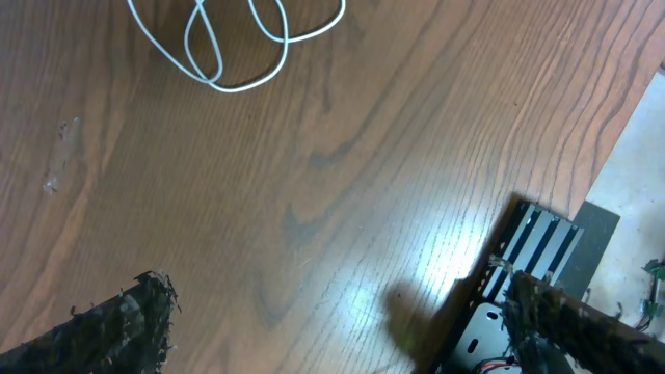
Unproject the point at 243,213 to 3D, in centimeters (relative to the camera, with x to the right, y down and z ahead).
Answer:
(-8.6, 2.8, 34.0)

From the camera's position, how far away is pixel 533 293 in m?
0.08

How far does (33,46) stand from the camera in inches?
12.70

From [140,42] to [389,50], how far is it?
239 mm

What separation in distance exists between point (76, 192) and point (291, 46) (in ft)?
0.86

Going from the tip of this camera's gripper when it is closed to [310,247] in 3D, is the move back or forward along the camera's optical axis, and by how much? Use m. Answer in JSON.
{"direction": "forward", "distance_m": 0.249}

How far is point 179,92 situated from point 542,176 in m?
0.37

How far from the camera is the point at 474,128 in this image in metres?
0.33

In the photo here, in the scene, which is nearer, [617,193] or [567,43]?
[567,43]

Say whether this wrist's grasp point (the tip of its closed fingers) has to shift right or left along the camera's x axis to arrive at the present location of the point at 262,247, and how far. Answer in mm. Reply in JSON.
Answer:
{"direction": "left", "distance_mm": 68}

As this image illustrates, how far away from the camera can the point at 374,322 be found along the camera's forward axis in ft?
1.16

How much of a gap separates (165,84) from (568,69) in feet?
1.29

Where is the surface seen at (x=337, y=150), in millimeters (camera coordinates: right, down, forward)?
(8, -35, 333)

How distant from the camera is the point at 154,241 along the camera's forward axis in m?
0.34

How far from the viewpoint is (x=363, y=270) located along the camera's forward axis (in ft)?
1.14

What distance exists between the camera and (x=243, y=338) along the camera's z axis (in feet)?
1.16

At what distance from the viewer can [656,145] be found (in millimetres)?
577

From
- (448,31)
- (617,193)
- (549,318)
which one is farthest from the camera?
(617,193)

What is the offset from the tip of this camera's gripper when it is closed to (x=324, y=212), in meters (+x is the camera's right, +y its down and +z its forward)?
(-0.005, -0.008, 0.245)

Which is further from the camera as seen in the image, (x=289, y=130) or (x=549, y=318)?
(x=289, y=130)

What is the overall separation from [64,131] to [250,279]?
237 mm

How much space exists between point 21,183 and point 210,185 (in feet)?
0.63

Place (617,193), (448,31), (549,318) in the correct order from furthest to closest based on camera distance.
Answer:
(617,193), (448,31), (549,318)

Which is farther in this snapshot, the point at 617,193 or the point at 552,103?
the point at 617,193

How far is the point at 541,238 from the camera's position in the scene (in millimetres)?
327

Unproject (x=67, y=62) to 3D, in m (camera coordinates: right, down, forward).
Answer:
(-0.255, -0.119, 0.324)

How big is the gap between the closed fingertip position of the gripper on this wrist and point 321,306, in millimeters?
271
